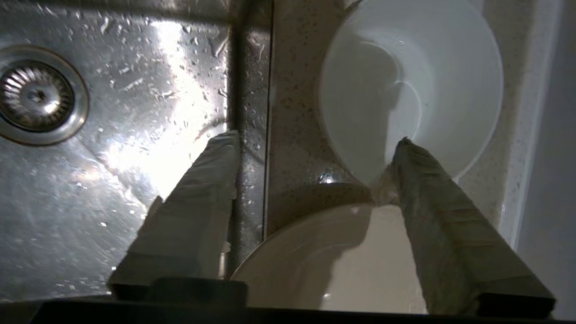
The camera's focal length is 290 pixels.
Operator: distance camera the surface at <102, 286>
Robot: approx. 39 cm
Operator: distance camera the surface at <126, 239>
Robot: approx. 39 cm
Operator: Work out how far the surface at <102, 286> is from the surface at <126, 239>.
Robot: approx. 7 cm
